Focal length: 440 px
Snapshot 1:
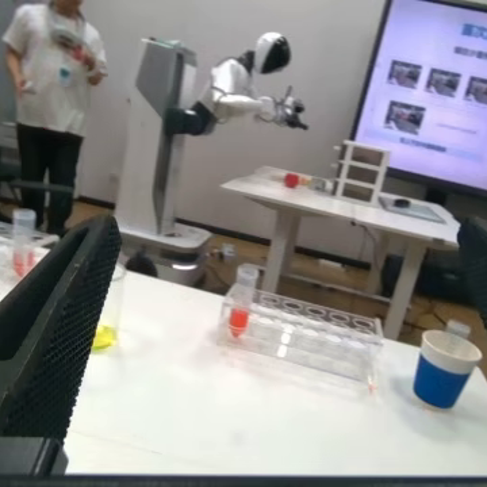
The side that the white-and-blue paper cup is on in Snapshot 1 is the right.
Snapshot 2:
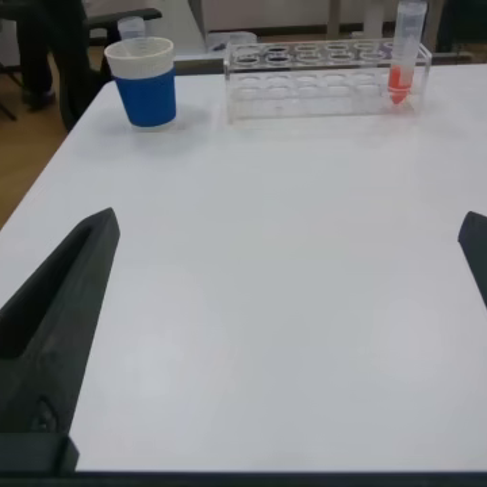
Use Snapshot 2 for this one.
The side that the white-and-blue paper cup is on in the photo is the left.
